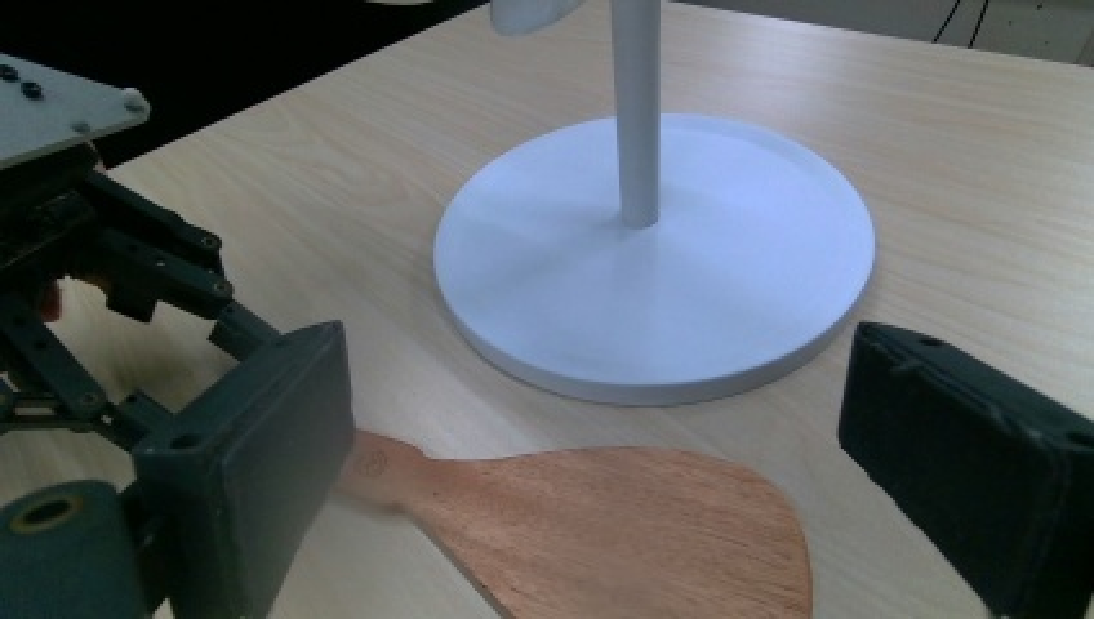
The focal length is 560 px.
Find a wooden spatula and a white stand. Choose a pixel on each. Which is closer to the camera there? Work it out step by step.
Wooden spatula: pixel (612, 532), depth ≈ 18.1 cm
White stand: pixel (651, 300), depth ≈ 23.8 cm
Compare the depths: 18.1 < 23.8
Answer: wooden spatula
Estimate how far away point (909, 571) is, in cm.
16.3
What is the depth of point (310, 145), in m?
0.41
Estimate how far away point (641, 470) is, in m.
0.20
